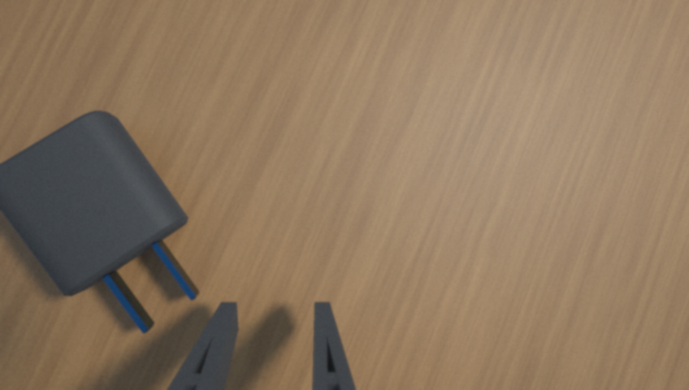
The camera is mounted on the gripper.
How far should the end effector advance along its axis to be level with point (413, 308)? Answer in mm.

14mm

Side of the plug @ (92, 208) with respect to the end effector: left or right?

left

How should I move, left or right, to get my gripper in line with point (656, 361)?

right

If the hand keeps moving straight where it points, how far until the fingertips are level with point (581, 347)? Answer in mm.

14mm

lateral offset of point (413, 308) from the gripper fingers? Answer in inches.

right 1.4in

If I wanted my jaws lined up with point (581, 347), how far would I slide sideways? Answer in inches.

right 3.4in

